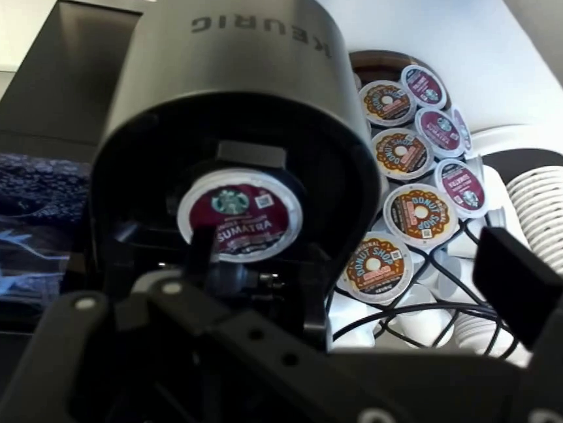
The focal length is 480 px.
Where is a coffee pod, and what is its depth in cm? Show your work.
Position in the image: (251, 212)
Opposite edges: (177, 215), (302, 215)
Apparent size = 302 − 177 = 125 px
Actual size ≈ 5.0 cm
Distance = focal length × actual size ÷ apparent size = 480 × 5.0 ÷ 125 = 19.2 cm
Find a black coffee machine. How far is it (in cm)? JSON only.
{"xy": [238, 42], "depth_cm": 17.6}
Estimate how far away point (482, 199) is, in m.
0.371
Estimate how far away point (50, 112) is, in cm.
30.2
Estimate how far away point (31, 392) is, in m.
0.082
